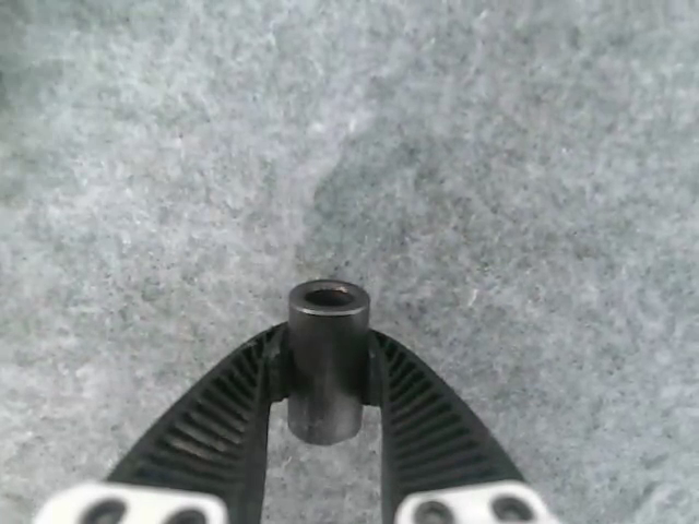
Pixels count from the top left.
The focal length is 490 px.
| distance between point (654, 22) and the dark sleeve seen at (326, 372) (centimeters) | 12.3 |
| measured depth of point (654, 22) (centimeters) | 12.8 |
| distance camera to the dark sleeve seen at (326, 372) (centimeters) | 11.2 |
